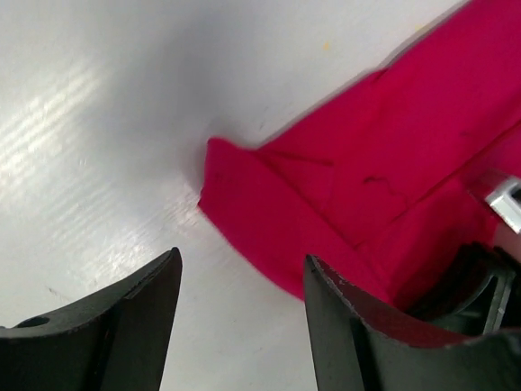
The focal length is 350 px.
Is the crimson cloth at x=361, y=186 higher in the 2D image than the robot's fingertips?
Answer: Yes.
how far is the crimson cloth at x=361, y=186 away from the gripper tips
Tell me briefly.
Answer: It measures 5.5 inches.
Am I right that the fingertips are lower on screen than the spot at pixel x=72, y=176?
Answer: Yes.
